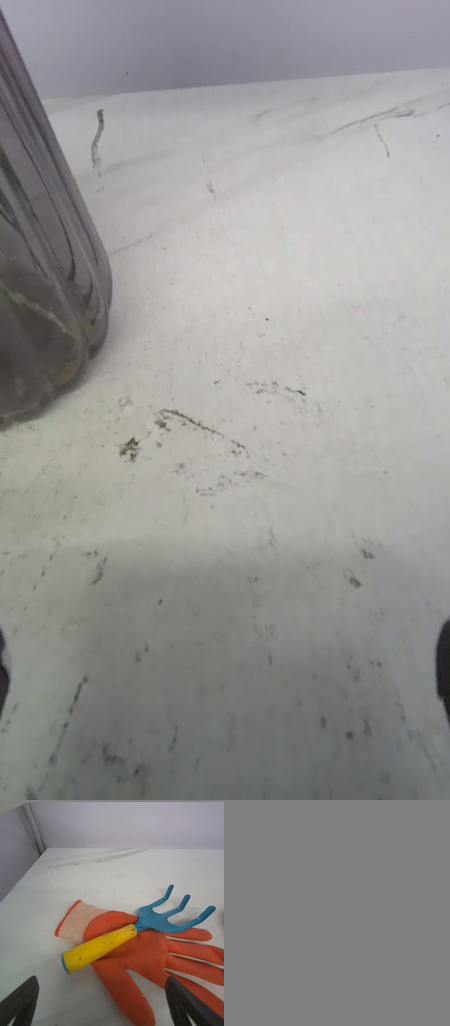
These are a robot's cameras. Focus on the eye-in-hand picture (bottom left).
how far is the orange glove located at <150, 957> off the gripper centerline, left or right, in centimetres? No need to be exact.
6 centimetres right

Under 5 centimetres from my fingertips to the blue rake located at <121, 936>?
no

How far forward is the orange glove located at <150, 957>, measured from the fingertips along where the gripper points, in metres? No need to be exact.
~0.05 metres

